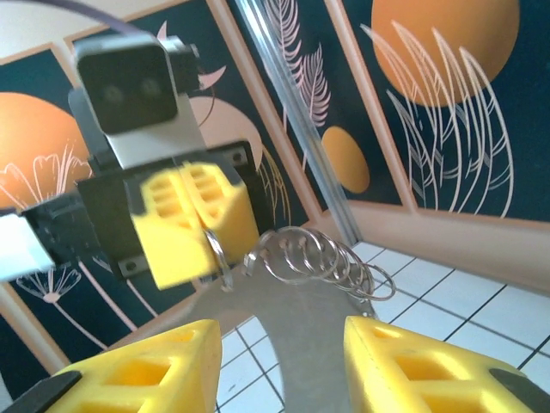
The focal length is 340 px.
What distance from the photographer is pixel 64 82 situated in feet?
2.258

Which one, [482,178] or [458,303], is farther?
[458,303]

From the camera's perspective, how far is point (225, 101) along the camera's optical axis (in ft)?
2.692

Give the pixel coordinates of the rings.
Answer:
(331,258)

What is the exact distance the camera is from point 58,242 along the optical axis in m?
0.267

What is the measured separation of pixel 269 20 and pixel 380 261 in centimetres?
62.5

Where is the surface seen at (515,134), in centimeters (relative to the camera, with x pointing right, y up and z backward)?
(32.2, 10.1, -44.9)

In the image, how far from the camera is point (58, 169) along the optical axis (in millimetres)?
700

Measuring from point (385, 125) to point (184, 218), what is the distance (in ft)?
1.957

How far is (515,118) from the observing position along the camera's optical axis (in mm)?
438

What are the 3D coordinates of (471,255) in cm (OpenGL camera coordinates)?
(36.5, -8.5, -62.5)

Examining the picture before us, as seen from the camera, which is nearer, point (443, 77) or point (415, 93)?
point (443, 77)

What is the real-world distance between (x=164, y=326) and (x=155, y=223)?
2.492 feet

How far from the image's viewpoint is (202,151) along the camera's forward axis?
0.633 ft

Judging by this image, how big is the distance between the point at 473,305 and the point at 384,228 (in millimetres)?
314

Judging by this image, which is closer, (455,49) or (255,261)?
(255,261)

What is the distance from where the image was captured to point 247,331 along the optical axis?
2.557 ft

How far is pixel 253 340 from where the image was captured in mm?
737
